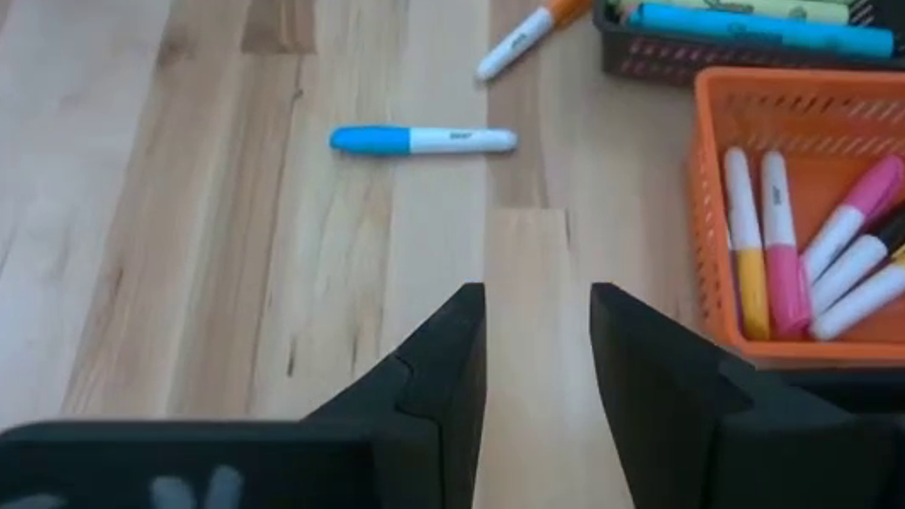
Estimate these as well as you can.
Q: Imagine arms parked at each side of the frame. Which arm, right or left, would need to stretch more to reach the orange bin @ (x=836, y=118)?
A: left
Q: Which side edge of the image, left or right, would the blue marker @ (x=863, y=41) reach first if pushed sideways along the shortest route out?
A: right
Q: Which is horizontally closer to the image's right edge, the blue-capped marker @ (x=356, y=140) or the orange-and-white marker @ (x=569, y=5)?
A: the orange-and-white marker
Q: A tray lid slides in from the camera's right side. Which is hidden last: the blue-capped marker @ (x=356, y=140) or the blue marker @ (x=863, y=41)?
A: the blue-capped marker
Q: Cutting the print down the middle and keeping only the right piece, would you still have most of the black bin @ (x=904, y=5)?
A: yes
Q: Which of the orange-and-white marker @ (x=569, y=5) or the blue-capped marker @ (x=356, y=140) sits with a smaller gap to the image's upper border?
A: the orange-and-white marker
